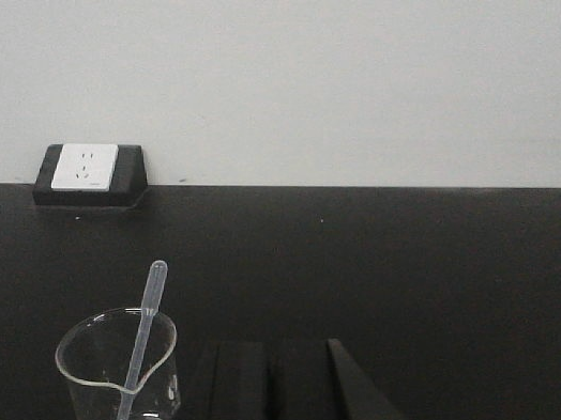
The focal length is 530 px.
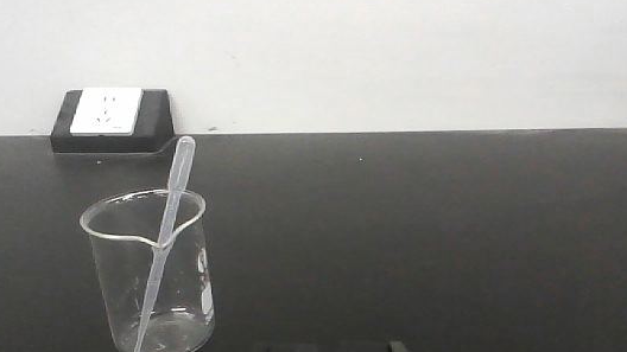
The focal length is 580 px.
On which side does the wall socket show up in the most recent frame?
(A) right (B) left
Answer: (B)
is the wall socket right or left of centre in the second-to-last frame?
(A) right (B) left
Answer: (B)
